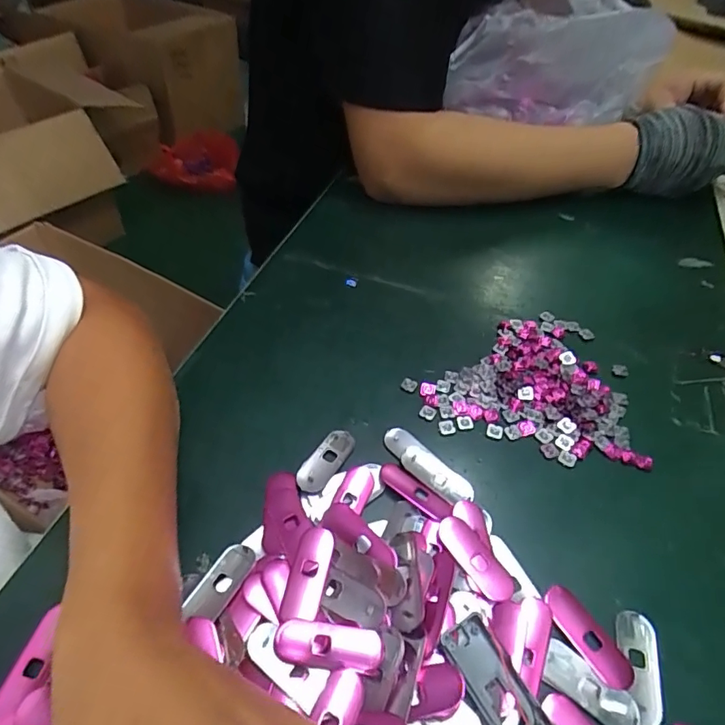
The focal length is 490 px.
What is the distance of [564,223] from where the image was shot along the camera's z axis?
0.504 metres

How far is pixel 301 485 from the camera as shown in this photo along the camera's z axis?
11.44 inches

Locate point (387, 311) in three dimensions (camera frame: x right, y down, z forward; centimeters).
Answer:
(2.1, -4.3, 40.8)

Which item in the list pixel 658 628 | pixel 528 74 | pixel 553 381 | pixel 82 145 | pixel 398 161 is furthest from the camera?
pixel 82 145

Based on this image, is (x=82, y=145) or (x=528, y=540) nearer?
(x=528, y=540)

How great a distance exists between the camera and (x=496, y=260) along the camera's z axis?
0.454 m

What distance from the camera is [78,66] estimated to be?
1612 millimetres

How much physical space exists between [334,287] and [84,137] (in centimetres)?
135.2

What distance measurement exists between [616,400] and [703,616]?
13.8cm

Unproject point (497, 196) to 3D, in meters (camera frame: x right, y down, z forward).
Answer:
(0.140, -0.172, 0.511)

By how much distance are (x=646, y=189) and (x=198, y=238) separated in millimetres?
1264

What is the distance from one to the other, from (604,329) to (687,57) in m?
0.633

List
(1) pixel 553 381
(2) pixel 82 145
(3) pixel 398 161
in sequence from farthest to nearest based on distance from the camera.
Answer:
(2) pixel 82 145, (3) pixel 398 161, (1) pixel 553 381

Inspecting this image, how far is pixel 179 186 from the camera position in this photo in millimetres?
1714

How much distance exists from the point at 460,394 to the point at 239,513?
167mm

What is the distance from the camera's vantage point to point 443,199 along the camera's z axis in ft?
1.643

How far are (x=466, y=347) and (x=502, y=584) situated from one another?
176mm

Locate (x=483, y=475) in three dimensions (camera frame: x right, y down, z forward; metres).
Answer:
(0.074, 0.070, 0.303)

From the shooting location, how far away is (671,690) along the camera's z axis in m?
0.235

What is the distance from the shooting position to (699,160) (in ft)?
1.638

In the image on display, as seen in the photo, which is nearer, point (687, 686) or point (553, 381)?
point (687, 686)

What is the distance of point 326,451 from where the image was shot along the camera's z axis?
31.0 centimetres

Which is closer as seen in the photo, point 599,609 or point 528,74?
point 599,609
